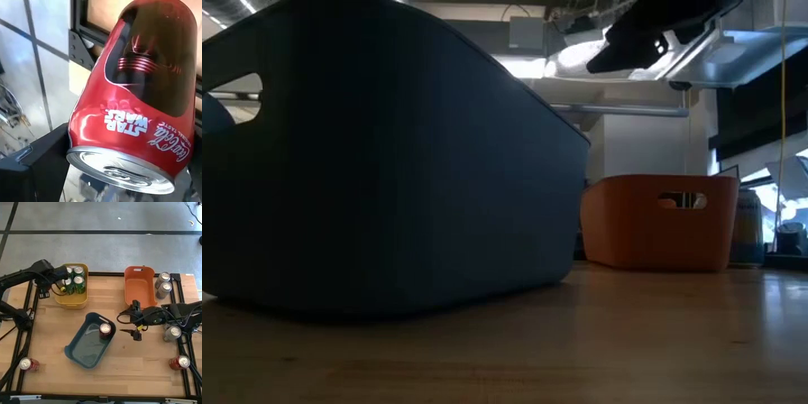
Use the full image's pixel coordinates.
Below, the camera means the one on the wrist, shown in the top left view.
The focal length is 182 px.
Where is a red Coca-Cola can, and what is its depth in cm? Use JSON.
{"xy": [140, 95], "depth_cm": 7.5}
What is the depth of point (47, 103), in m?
2.383
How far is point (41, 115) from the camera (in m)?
2.751
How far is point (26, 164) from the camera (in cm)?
6.3
